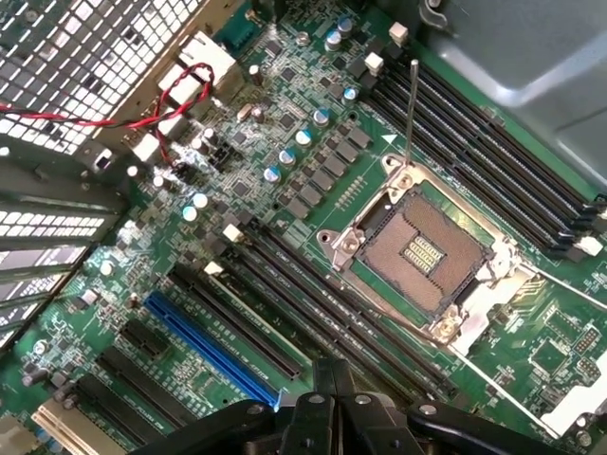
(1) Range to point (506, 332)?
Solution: Close to 20.8 centimeters.
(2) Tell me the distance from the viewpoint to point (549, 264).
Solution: I'd say 20.7 centimeters.
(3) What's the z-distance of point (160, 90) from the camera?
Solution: Approximately 18.8 centimeters.
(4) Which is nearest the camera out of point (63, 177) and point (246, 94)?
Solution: I'd say point (63, 177).
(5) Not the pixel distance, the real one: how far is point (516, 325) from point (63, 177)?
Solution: It's about 24.7 centimeters.
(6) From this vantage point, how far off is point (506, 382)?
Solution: It's roughly 20.8 centimeters from the lens.
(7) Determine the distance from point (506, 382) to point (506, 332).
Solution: 2.8 centimeters
